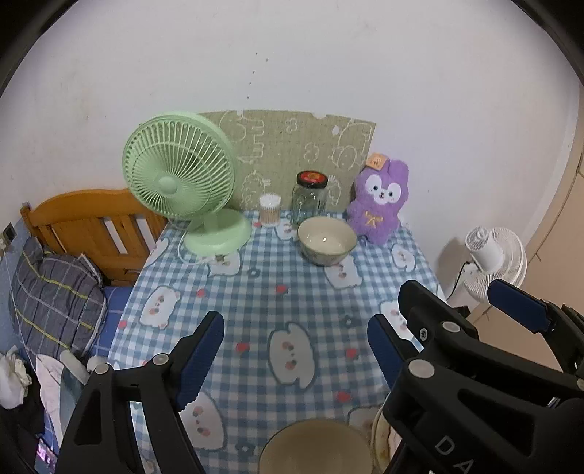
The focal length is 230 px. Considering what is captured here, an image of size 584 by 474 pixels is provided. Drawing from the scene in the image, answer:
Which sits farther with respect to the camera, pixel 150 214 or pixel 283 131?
pixel 150 214

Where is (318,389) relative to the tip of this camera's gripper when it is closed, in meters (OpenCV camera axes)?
(0.037, 0.176, 0.174)

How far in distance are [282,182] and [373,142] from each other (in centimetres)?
25.9

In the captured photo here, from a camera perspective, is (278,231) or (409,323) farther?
(278,231)

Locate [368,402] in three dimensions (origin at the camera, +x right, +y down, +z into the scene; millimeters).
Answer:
(116, 235, 287)

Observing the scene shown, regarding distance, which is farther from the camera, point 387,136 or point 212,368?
point 387,136

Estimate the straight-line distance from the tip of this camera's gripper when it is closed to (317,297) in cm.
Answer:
30.7

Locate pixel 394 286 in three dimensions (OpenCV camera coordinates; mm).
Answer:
(220, 71, 460)

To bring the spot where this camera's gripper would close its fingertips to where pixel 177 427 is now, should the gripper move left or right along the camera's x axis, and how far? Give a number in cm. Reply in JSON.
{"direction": "left", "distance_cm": 3.4}

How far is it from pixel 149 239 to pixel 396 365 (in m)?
0.80

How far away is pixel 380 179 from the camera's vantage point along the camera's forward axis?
48.9cm

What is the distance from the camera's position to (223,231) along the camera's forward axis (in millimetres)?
515

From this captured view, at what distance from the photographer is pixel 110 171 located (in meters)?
0.47

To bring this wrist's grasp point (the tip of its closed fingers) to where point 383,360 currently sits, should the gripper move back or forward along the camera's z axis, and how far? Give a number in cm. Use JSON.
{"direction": "back", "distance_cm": 4.6}

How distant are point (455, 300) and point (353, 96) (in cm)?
128.5

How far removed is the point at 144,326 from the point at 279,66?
1.952ft

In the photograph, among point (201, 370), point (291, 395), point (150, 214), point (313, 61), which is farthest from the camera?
point (150, 214)

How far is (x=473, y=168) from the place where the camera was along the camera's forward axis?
0.51 m

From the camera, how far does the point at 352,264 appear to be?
0.50 m

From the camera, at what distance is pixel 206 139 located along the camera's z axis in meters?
0.28

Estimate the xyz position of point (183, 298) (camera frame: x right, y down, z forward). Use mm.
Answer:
(-222, 87, 400)

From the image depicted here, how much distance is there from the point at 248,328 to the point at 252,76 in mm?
513

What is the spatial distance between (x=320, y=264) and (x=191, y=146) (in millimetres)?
347

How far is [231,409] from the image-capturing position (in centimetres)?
26.9

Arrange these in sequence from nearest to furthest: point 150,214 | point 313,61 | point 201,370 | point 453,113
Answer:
1. point 201,370
2. point 313,61
3. point 453,113
4. point 150,214

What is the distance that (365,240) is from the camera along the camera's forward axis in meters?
0.56

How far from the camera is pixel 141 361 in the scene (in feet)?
0.96
